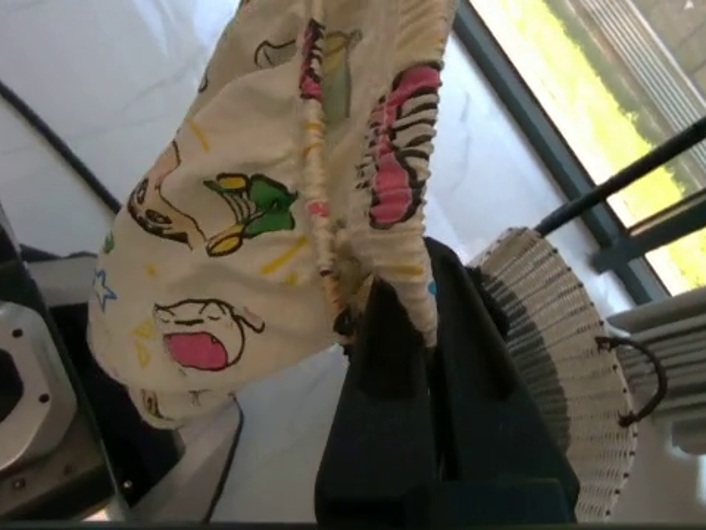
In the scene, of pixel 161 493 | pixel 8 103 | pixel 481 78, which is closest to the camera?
pixel 161 493

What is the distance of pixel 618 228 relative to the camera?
1.393 meters

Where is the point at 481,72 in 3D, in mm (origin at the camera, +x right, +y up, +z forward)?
(417, 620, 1505)

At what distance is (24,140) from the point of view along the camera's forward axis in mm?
950

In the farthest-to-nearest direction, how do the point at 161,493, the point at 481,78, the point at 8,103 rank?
the point at 481,78 → the point at 8,103 → the point at 161,493

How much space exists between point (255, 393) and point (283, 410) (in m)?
0.067

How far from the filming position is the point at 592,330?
2.733 ft

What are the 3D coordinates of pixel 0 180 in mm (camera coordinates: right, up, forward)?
(-663, 159, 917)

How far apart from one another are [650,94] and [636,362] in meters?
0.709

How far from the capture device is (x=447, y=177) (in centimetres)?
133.9

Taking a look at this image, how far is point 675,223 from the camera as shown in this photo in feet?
3.857

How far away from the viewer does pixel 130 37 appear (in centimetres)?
109.8

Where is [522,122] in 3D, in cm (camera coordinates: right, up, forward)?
(54.0, 45.1, 147.4)

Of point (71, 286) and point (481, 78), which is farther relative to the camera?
point (481, 78)

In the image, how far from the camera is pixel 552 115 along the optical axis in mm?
1398

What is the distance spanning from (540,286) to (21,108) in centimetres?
108.1

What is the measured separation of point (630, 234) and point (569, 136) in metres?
0.338

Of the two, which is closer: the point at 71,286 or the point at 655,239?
the point at 71,286

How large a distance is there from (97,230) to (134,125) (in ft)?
0.860

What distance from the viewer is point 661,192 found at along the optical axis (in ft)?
4.110

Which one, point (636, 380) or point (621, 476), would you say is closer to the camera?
point (621, 476)

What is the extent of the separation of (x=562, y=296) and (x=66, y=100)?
1075 mm

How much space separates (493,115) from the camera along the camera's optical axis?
147.4 cm
